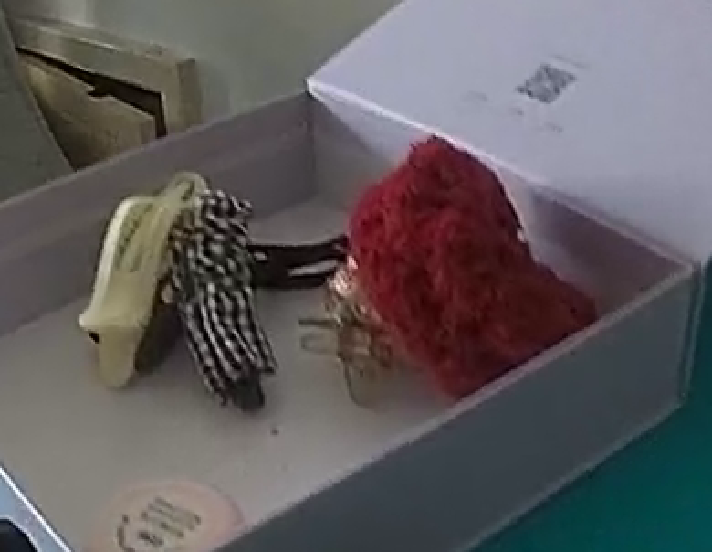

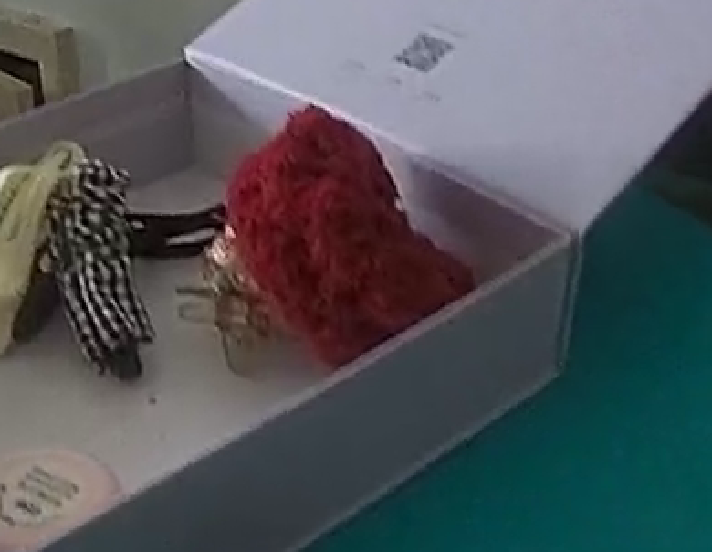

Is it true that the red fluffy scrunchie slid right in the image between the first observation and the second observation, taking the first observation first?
No.
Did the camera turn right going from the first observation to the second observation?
Yes.
